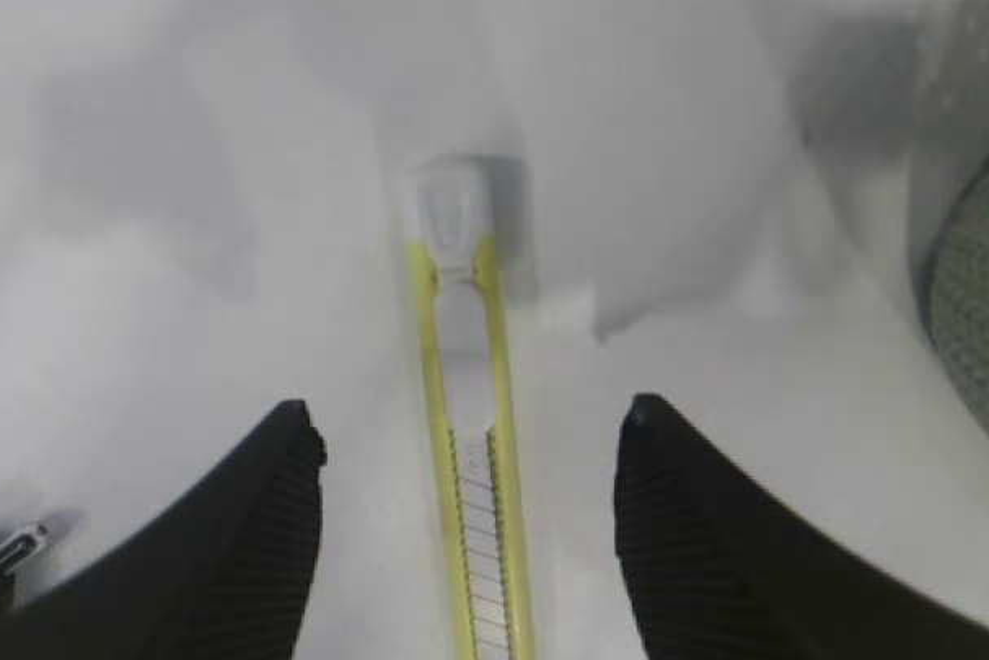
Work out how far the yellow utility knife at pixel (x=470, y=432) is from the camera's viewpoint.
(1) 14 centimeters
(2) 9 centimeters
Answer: (1) 14 centimeters
